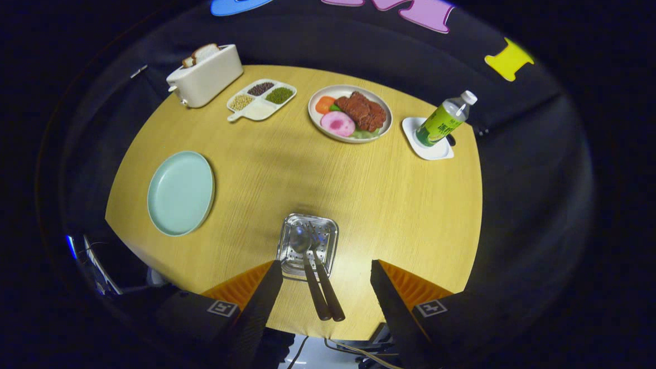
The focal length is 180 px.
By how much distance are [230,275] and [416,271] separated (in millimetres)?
364

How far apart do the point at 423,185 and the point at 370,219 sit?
0.154m

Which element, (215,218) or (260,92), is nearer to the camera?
(215,218)

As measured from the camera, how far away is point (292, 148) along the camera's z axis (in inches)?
14.64

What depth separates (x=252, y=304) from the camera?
7.5 centimetres

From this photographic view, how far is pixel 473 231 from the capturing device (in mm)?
335

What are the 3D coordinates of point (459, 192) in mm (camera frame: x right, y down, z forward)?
(324, 16, 368)

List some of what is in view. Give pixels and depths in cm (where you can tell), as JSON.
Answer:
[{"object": "round wooden table", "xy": [393, 204], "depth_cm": 34.3}, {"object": "pale green plate", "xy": [181, 193], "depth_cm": 31.2}, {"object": "green bottle", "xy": [443, 121], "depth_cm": 29.4}, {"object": "white toaster", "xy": [206, 75]}, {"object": "white coaster", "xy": [435, 151], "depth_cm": 39.2}, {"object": "metal cutlery holder", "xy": [309, 246]}]

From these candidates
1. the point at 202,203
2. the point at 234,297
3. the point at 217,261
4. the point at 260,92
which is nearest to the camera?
the point at 234,297

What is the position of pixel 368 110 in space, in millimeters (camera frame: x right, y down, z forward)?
(93, -200, 390)

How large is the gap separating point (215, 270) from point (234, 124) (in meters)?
0.379

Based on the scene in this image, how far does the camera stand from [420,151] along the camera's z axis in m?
0.387

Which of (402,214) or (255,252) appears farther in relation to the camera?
(402,214)

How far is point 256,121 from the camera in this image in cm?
39.4

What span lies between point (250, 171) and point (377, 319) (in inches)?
16.85

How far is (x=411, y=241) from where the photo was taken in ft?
1.041

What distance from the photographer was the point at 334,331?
0.781 ft

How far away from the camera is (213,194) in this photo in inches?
12.37
